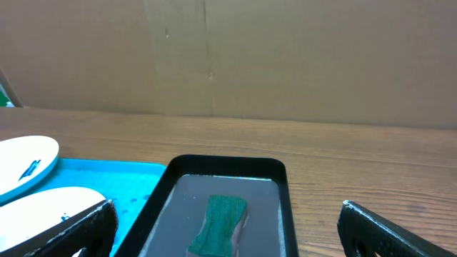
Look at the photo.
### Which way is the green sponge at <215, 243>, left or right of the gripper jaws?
left

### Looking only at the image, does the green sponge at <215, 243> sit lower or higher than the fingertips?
lower

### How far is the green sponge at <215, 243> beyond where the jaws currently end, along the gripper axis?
11.3 cm

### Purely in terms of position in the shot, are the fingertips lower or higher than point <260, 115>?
lower

